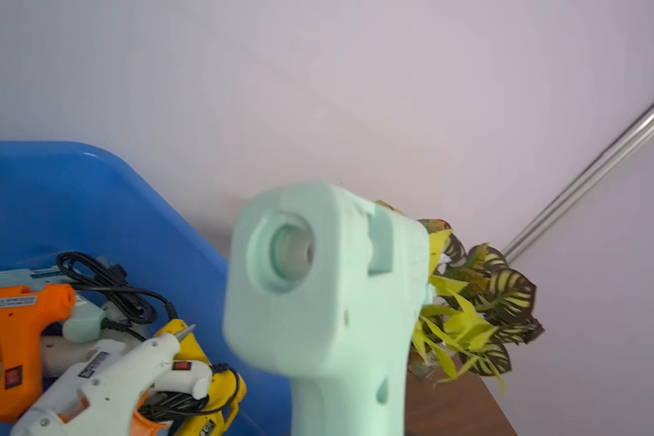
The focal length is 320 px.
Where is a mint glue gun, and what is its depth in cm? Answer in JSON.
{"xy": [327, 273], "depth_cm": 5.3}
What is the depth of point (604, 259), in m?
0.656
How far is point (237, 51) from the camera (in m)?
0.340
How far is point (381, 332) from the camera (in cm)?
6.4
